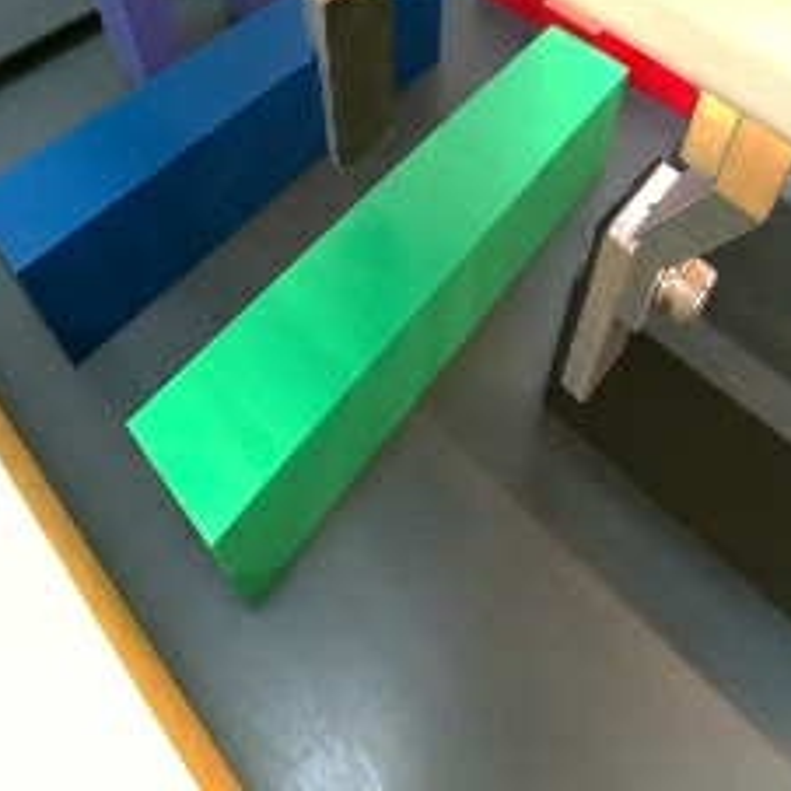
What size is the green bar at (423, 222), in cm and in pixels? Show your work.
Physical size: about 19.7 cm
Endpoints: (191, 515), (570, 39)
Size in the image = sqrt((570 - 191)^2 + (515 - 39)^2) = 608 px
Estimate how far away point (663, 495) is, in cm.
16.9
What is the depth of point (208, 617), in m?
0.154
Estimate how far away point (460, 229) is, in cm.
17.5
